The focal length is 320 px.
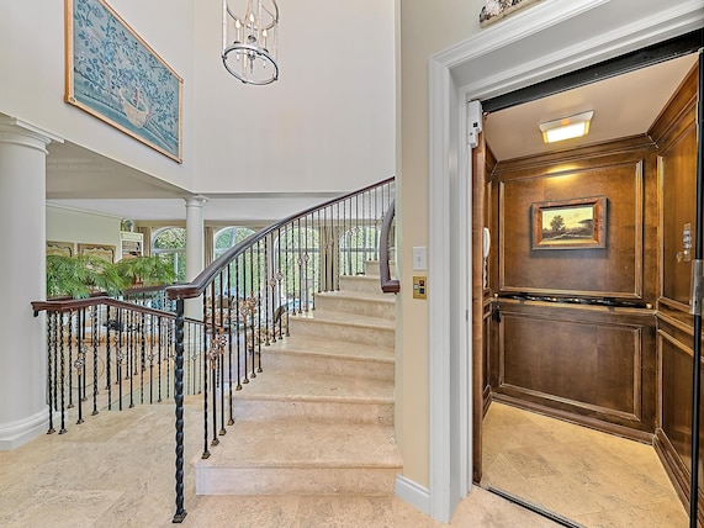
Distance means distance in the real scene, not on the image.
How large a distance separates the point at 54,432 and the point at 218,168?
3701 mm

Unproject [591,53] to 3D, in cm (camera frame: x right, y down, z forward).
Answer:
(91, -80, 123)

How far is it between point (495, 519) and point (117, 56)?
16.0 ft

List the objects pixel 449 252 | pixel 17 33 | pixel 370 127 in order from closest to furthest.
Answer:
pixel 449 252 < pixel 17 33 < pixel 370 127

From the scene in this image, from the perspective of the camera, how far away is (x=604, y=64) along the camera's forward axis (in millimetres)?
1289

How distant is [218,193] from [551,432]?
495 cm

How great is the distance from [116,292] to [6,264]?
2.93m

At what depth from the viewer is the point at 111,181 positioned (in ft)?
14.8

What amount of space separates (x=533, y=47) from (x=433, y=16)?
47 cm

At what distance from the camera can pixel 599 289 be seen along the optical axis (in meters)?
2.38

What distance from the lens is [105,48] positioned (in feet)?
10.4

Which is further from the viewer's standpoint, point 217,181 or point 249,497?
point 217,181

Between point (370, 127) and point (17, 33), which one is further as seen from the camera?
point (370, 127)

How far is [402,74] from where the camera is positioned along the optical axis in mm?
1565

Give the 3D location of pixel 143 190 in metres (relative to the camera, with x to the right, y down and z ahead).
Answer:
(-3.09, -1.09, 4.83)

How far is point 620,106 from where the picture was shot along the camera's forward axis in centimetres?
186

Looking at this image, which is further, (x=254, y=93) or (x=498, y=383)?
(x=254, y=93)

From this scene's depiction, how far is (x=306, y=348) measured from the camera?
97.1 inches

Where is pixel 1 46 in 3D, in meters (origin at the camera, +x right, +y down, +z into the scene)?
(-2.33, -1.45, 2.18)

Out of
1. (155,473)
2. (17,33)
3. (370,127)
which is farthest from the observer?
(370,127)

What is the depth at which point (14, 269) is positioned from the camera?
226 centimetres

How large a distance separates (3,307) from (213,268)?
5.76ft

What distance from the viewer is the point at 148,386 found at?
13.7 feet
